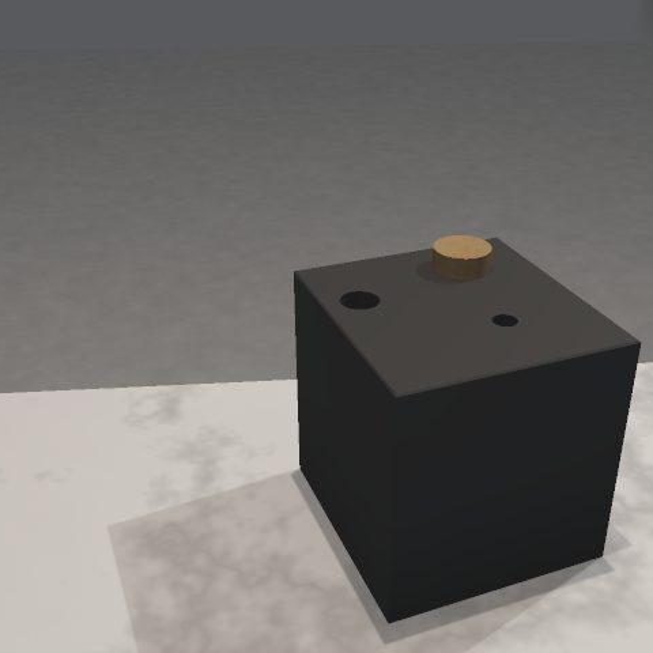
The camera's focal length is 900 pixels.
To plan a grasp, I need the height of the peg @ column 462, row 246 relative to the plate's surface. Around 7 mm.
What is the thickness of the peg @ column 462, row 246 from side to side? Around 17 mm.
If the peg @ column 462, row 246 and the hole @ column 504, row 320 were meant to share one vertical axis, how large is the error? Around 33 mm.
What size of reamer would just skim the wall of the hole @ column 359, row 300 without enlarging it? Around 11 mm.
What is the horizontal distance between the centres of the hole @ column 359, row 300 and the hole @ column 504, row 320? Around 39 mm.
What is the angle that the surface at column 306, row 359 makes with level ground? Around 90°.
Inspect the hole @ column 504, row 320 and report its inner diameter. Around 7 mm.
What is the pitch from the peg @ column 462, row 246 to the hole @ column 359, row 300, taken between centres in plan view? Around 36 mm.
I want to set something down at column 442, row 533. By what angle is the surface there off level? Around 90°.
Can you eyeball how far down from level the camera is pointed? Around 29°.
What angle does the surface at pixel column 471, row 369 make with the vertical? Around 90°.
